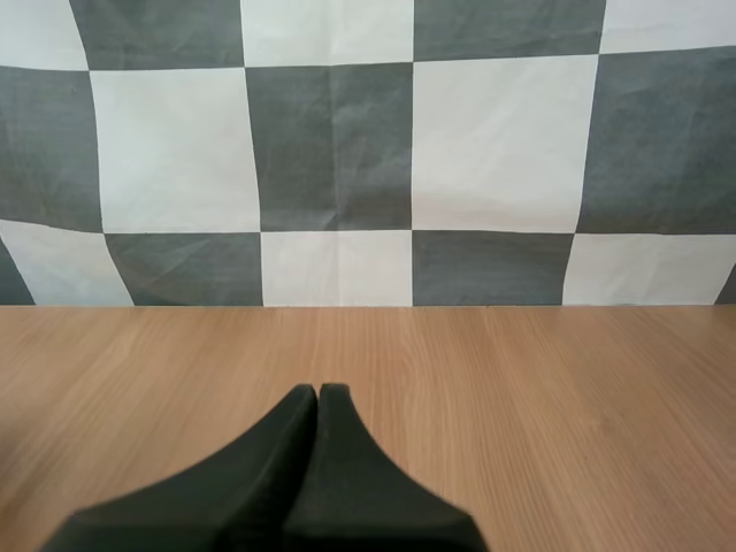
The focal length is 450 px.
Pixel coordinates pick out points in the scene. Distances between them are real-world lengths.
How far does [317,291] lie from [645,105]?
34.6cm

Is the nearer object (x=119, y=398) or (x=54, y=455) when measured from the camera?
(x=54, y=455)

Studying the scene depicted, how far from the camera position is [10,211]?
1.559 feet

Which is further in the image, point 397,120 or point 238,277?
point 238,277

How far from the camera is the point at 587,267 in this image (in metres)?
0.444

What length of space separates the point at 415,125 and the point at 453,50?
0.233 ft

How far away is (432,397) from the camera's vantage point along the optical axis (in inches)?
13.54

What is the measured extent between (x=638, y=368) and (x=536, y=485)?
0.542 ft

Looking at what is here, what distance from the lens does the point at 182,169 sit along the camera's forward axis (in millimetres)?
445

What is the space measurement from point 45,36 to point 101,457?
386mm

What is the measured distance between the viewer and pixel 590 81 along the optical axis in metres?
0.380

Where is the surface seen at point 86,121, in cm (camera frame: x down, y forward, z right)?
(-15.7, 43.4, -27.9)

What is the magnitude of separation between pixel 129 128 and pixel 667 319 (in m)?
0.561

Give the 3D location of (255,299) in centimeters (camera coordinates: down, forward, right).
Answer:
(2.0, 47.3, -12.2)

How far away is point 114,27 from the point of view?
0.407m

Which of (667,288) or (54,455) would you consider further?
(667,288)

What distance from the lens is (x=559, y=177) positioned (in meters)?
0.412

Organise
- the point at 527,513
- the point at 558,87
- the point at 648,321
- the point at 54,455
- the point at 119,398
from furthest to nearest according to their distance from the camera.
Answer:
the point at 648,321, the point at 558,87, the point at 119,398, the point at 54,455, the point at 527,513

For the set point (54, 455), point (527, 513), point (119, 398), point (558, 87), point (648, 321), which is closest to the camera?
point (527, 513)

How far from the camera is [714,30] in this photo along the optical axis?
0.352m

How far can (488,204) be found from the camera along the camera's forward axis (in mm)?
431

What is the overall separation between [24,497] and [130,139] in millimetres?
321

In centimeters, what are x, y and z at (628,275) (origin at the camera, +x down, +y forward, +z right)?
(-0.5, 44.4, 25.8)
